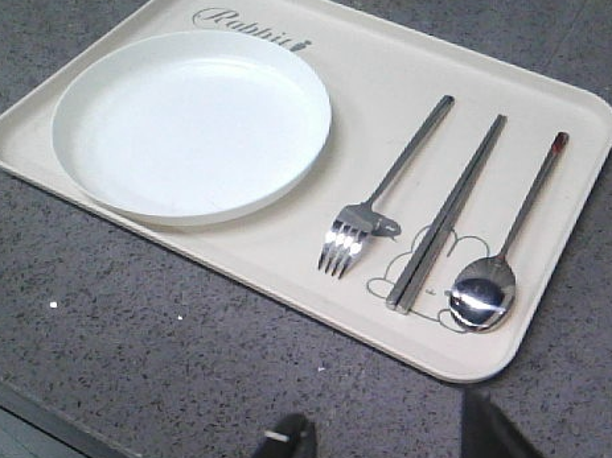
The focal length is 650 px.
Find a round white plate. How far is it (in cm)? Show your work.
Pixel: (192, 123)
Opposite edges: (52, 128), (328, 128)
Span in the image = 328 − 52 = 276 px
True span ≈ 18.3 cm
Distance = focal length × true span / span in the image = 650 × 18.3 / 276 = 43.1 cm
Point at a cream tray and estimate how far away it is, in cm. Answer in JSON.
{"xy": [357, 60], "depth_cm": 51.2}
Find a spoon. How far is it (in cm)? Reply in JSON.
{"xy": [502, 248], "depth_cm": 40.7}
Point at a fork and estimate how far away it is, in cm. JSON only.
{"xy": [356, 221], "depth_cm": 41.2}
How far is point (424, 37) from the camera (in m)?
0.518
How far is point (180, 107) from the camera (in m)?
0.468
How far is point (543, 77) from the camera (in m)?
0.493
